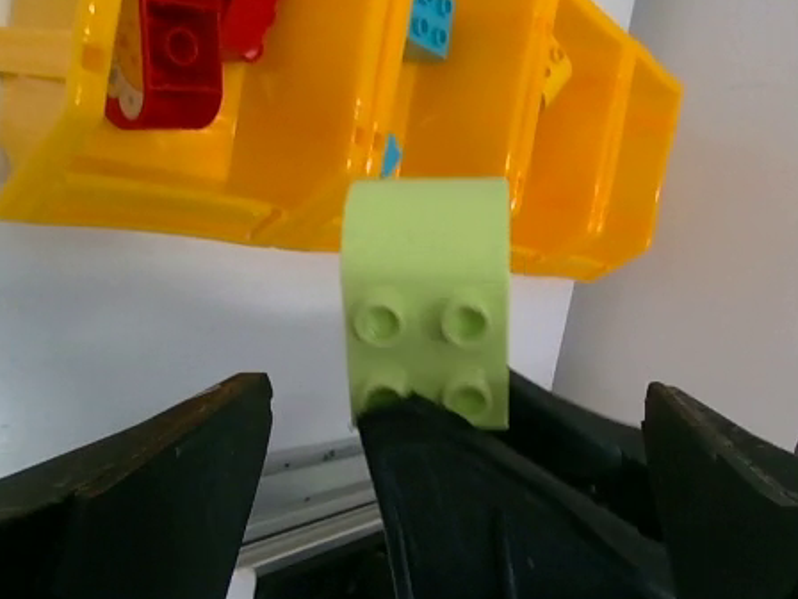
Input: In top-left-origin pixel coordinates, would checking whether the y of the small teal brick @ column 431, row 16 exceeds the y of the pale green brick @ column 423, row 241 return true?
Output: no
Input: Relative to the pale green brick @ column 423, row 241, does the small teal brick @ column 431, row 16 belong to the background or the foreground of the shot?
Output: the background
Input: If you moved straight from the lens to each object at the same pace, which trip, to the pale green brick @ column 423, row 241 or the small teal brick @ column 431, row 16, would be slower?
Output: the small teal brick
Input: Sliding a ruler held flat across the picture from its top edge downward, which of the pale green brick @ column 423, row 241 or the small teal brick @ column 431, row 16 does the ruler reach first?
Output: the small teal brick
